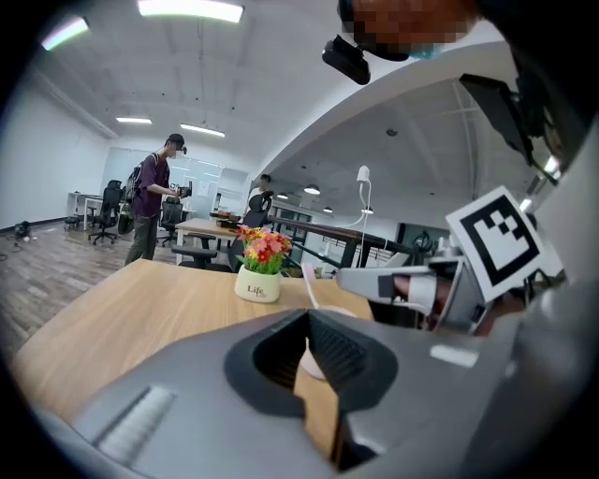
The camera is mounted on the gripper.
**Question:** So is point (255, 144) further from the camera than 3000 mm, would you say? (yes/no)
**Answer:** Yes.

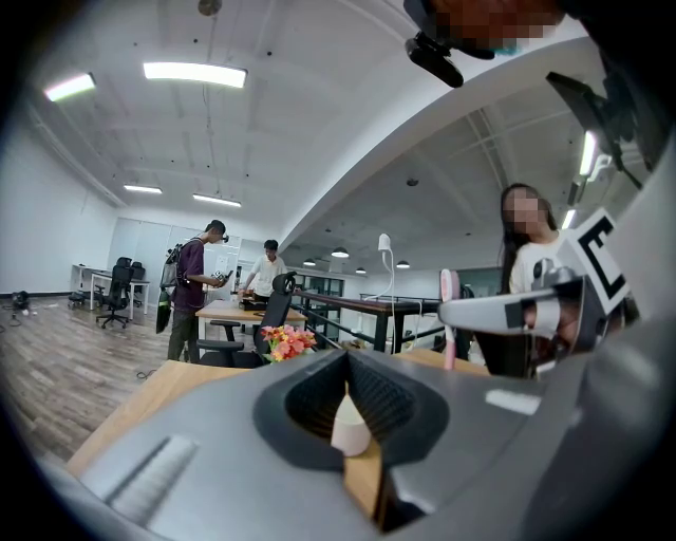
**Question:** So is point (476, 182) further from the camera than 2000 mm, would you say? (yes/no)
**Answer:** Yes.

